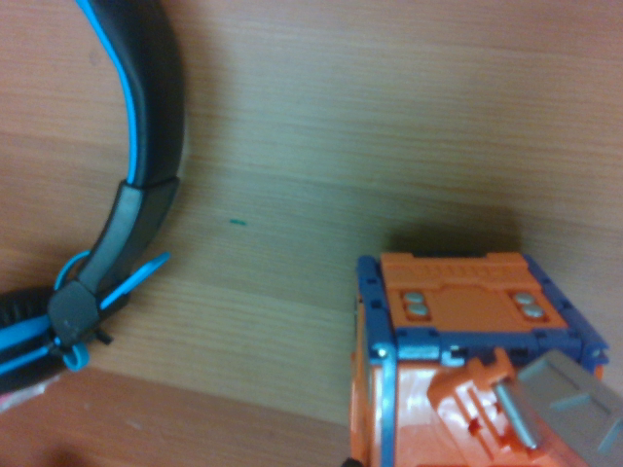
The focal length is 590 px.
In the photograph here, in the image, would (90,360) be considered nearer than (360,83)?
No

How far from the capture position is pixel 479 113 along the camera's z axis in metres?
0.14

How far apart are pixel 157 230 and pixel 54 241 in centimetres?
4.6

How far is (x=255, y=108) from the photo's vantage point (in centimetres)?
15.7

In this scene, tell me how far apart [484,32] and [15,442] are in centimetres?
22.7

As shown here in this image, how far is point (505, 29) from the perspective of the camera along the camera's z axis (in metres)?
0.14

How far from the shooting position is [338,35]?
0.14m

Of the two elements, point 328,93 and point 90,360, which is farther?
point 90,360

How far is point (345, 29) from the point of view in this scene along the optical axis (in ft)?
0.47

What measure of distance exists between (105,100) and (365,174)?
0.252ft

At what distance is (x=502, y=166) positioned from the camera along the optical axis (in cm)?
14.8

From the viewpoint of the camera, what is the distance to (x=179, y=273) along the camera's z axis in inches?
7.31

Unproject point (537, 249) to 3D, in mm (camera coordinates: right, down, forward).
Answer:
(58, 6, 154)

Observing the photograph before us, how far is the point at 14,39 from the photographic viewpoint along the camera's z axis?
16.8 centimetres

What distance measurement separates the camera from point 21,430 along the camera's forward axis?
232 mm

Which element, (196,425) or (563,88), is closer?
(563,88)

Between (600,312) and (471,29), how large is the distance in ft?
0.27

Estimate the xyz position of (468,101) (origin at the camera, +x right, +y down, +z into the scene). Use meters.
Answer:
(0.038, -0.031, 0.144)

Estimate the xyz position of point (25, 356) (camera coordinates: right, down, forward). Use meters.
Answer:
(-0.085, 0.038, 0.176)

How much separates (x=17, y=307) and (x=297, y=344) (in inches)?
3.30

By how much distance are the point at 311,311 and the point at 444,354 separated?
0.242ft
